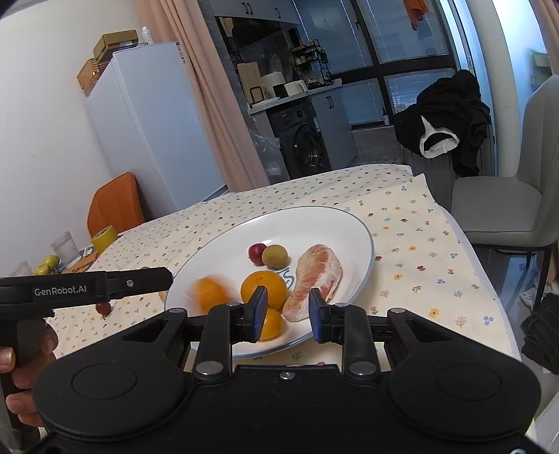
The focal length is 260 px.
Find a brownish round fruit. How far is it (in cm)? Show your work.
Position in the image: (274, 256)
Opposite edges: (261, 257), (288, 257)
Size in the image = 288 - 261 = 27 px
Actual size ≈ 2.8 cm
Depth = focal length × actual size / size in the image = 260 × 2.8 / 27 = 27.0 cm
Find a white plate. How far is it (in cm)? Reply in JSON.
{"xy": [299, 227], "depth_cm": 30.3}
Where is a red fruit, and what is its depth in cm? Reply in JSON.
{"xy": [255, 251], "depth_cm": 28.9}
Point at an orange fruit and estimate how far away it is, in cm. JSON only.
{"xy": [208, 293], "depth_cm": 20.5}
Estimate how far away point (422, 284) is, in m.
0.194
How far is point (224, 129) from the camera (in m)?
1.247
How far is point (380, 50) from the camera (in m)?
2.008
